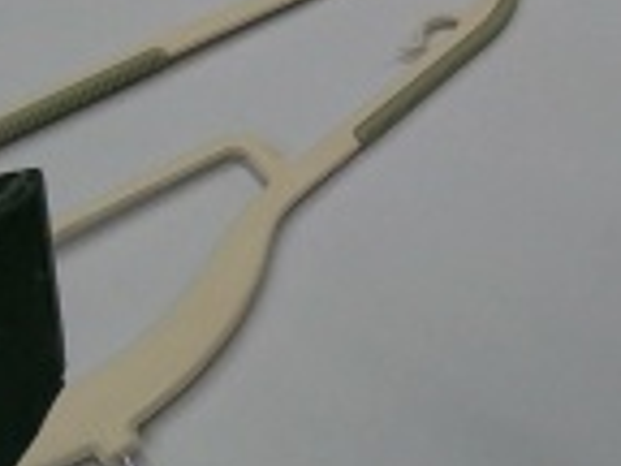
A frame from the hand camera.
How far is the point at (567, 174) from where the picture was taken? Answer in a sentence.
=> The distance between the lens and the point at (567, 174) is 0.263 metres.
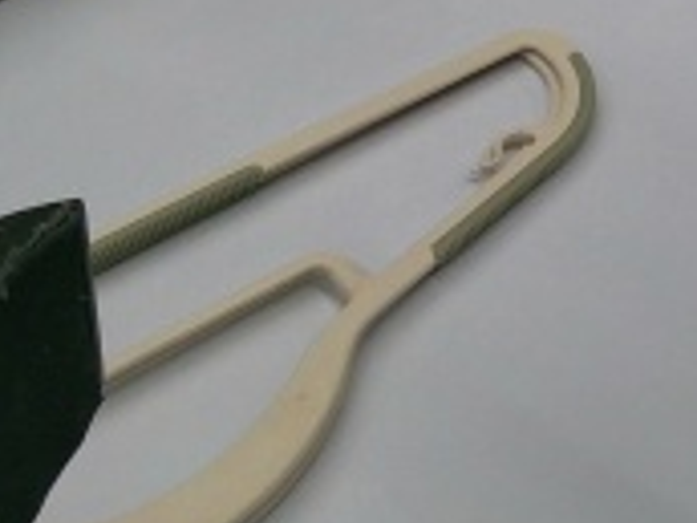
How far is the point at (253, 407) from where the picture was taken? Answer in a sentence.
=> The distance between the lens and the point at (253, 407) is 0.259 metres.
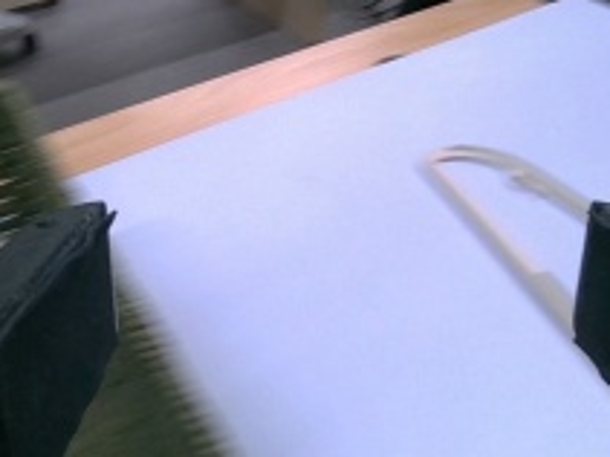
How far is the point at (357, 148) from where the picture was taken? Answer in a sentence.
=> The distance between the lens and the point at (357, 148) is 0.478 metres.
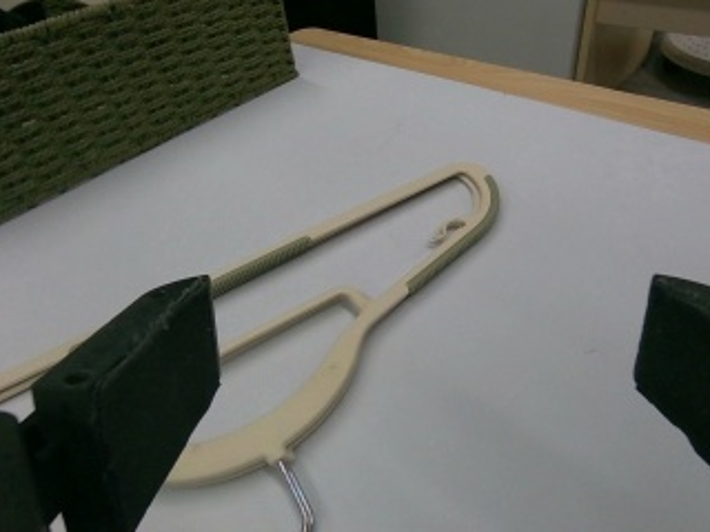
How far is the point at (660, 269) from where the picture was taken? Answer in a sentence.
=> The distance between the lens and the point at (660, 269) is 0.257 metres.
